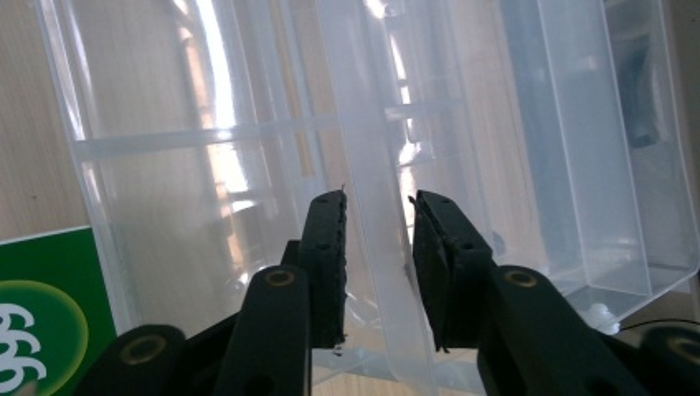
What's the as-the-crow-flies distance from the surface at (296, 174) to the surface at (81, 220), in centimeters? 14.2 centimeters
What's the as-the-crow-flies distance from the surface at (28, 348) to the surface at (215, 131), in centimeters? 16.1 centimeters
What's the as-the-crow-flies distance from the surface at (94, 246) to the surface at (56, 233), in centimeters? 1.6 centimeters
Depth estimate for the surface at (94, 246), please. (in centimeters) 16.5 centimeters
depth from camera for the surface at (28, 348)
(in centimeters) 15.3 centimeters
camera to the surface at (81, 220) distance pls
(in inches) 8.8 inches
